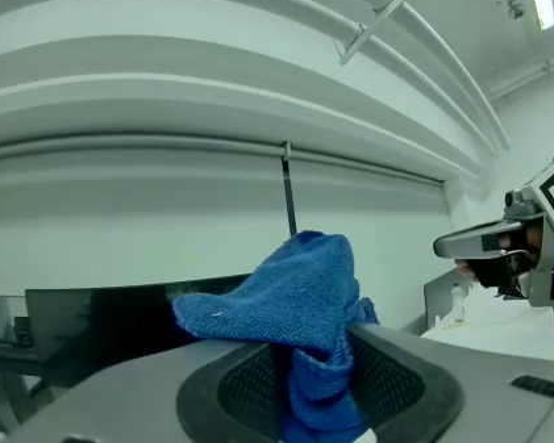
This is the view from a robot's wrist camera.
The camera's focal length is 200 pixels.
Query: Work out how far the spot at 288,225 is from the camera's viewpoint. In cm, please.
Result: about 92.3 cm
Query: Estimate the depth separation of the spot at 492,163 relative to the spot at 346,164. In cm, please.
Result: about 47.4 cm
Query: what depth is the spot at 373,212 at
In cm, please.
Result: about 113.9 cm
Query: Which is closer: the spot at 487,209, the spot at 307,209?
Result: the spot at 307,209
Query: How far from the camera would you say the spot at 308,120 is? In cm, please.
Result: about 82.7 cm
